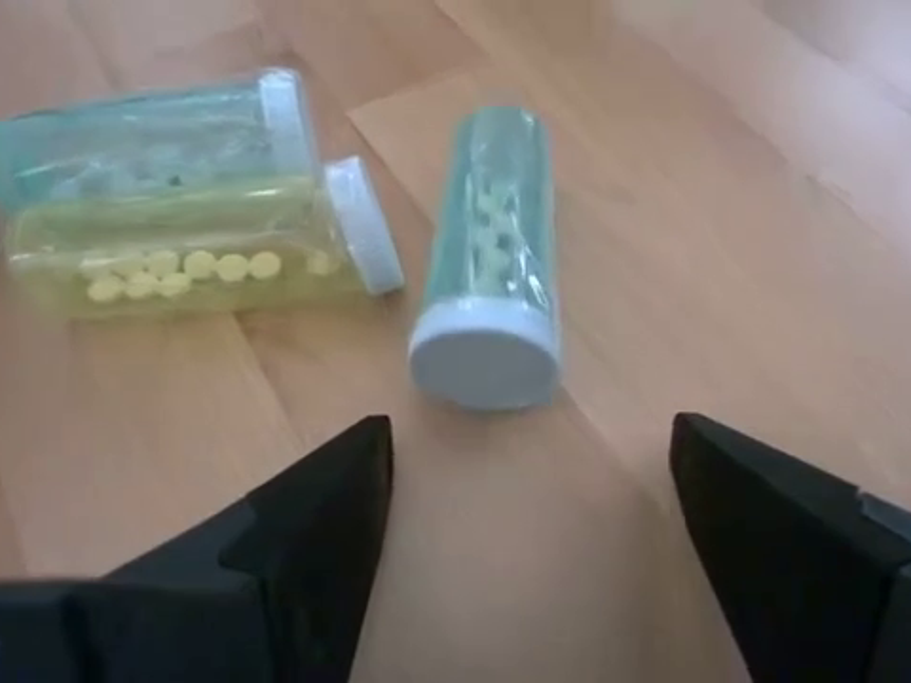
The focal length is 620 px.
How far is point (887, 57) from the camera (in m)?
0.181
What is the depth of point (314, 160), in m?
0.117
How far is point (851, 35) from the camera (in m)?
0.187
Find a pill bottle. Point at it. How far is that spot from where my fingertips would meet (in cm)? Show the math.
Where the fingertips would meet: at (546, 447), depth ≈ 10.9 cm
Pill bottle: at (274, 239), depth ≈ 11.4 cm
Ahead = object depth − fingertip depth = 11.4 − 10.9 = 0.5 cm
Right of the fingertips ≈ -5.0 cm
Down from the fingertips ≈ -3.8 cm
Straight-line distance = √(ahead² + right² + down²) = √(0.5² + (-5.0)² + (-3.8)²) = 6.3 cm
